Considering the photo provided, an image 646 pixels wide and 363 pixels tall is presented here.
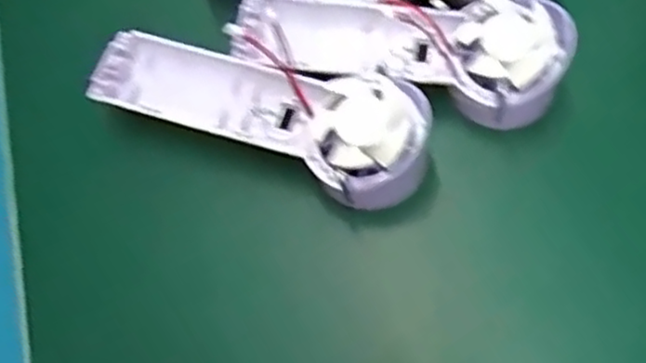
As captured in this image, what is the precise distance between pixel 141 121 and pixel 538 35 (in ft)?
0.703

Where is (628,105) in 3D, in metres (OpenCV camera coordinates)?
(0.212, -0.054, 0.449)

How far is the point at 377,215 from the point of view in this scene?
1.293 ft

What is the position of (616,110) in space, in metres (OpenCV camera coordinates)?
(0.205, -0.050, 0.452)

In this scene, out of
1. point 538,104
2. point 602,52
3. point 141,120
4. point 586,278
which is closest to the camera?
point 538,104

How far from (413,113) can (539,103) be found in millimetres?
68

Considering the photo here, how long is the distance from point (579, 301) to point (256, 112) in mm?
288

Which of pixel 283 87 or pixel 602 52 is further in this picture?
pixel 602 52

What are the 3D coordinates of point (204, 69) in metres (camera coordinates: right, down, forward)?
(-0.061, -0.060, 0.382)

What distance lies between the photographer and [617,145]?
1.509 feet

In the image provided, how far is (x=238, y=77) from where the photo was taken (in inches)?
14.88

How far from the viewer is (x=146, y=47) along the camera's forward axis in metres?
0.386

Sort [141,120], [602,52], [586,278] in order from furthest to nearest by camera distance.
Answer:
[586,278], [602,52], [141,120]

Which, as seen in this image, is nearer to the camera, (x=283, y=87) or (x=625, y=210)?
(x=283, y=87)

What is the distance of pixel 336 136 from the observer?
33.5cm

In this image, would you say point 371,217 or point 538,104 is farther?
point 371,217

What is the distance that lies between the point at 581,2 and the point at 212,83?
0.812ft

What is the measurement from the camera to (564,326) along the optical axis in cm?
50.3

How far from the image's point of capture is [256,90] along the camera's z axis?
14.78 inches

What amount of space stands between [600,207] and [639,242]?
39 millimetres

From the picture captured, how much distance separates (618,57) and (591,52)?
0.062ft

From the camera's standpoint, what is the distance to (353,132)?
33.5cm

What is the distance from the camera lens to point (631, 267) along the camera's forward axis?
18.75 inches
